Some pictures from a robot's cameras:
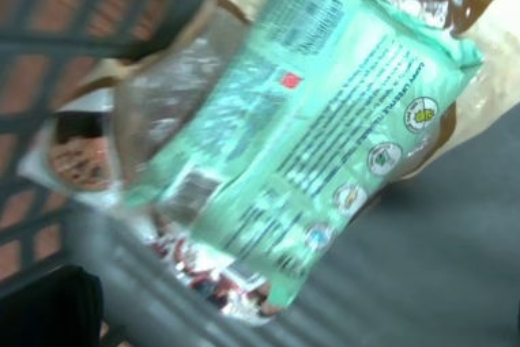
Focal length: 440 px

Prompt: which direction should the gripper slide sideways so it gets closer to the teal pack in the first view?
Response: Right.

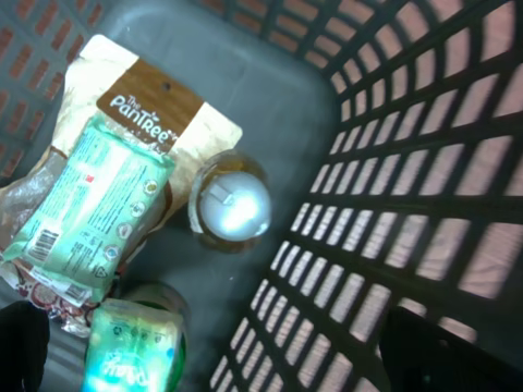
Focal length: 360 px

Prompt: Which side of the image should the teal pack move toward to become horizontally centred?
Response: Right.

